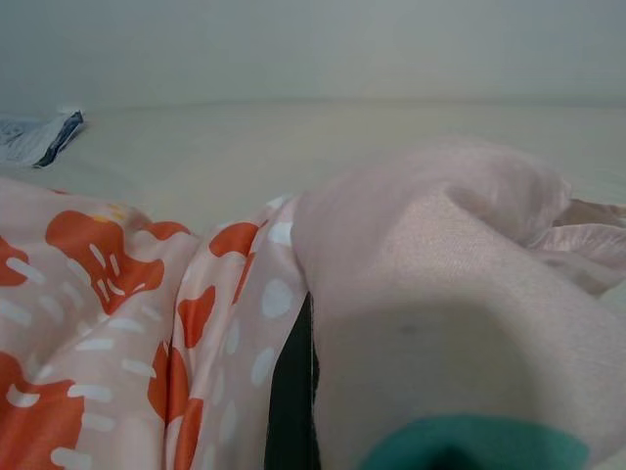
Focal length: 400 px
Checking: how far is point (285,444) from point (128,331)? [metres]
0.097
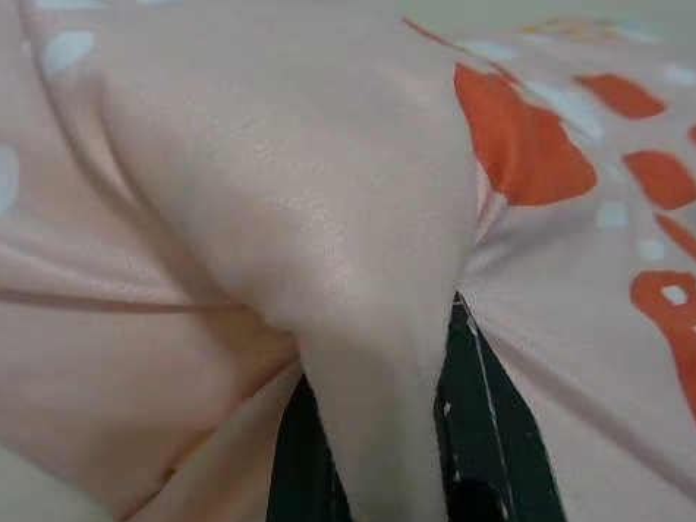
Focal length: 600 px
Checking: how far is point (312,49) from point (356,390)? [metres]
0.077
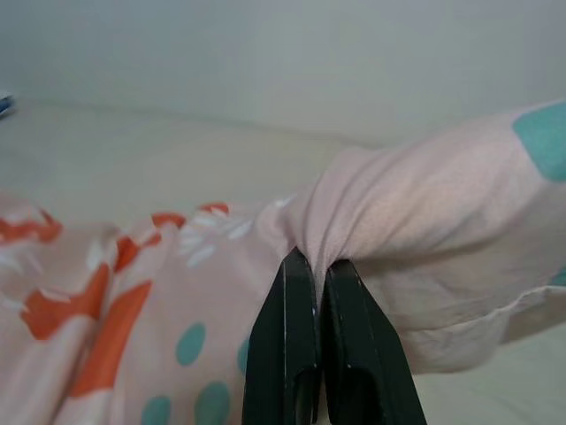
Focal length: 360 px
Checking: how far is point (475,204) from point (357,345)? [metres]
0.060
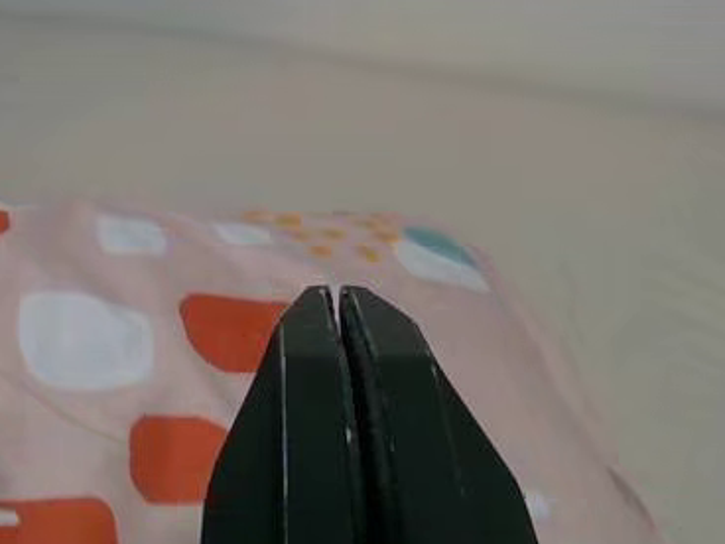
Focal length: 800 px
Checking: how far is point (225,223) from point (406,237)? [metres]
0.093
